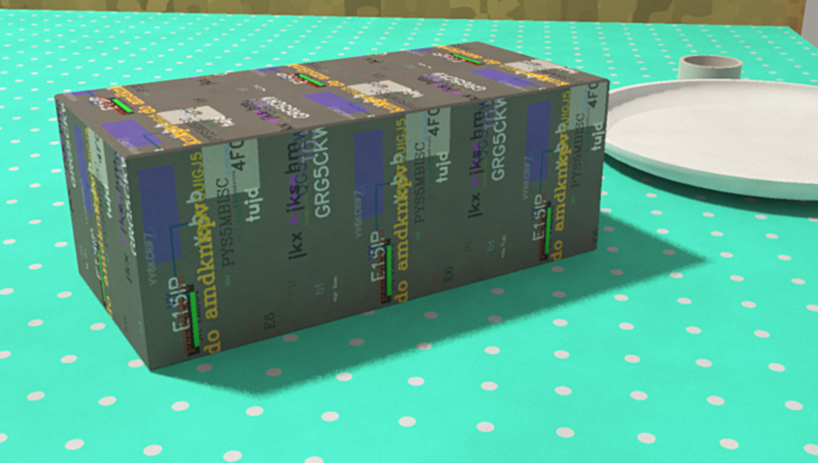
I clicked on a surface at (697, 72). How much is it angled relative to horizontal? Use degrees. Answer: approx. 90 degrees
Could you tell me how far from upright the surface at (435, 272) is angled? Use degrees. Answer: approx. 0 degrees
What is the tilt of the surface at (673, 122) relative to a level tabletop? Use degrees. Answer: approx. 0 degrees
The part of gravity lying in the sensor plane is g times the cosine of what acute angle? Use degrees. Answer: approx. 22 degrees
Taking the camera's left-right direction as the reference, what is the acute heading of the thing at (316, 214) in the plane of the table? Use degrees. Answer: approx. 32 degrees
